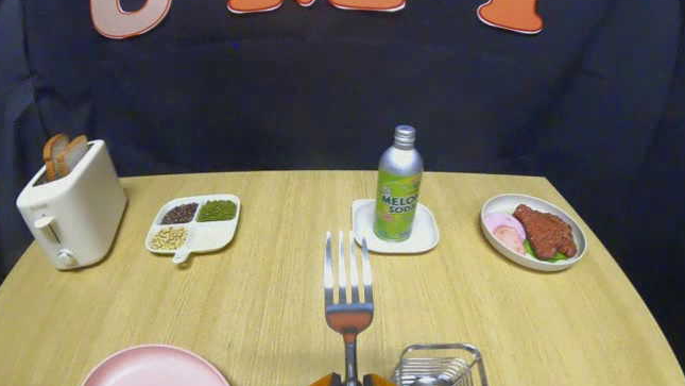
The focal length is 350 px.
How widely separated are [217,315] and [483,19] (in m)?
0.769

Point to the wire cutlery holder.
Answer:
[445, 376]

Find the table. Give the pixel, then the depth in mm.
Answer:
(259, 297), 438 mm

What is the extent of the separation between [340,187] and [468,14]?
1.631 feet

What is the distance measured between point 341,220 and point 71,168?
0.478m

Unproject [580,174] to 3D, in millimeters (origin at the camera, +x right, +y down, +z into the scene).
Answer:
(642, -79, 789)

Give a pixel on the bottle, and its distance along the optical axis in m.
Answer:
(398,185), 0.466 m

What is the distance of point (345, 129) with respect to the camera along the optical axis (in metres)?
0.781

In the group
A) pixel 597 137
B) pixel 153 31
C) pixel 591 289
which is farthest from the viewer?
pixel 597 137

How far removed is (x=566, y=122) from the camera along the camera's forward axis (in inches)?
28.12

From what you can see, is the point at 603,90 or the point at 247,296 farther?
the point at 603,90

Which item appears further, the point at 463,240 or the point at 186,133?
the point at 186,133

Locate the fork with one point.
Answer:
[349,286]

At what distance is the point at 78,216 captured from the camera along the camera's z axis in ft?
1.385

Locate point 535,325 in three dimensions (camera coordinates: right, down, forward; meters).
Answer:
(0.256, 0.193, 0.376)

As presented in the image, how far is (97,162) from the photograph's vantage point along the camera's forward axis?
0.499 m

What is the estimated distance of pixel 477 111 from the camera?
72.7 centimetres

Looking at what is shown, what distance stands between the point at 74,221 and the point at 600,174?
1.188 metres

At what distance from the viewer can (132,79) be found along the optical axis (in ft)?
2.340

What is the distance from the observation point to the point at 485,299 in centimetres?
42.5

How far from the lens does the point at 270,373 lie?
13.04 inches
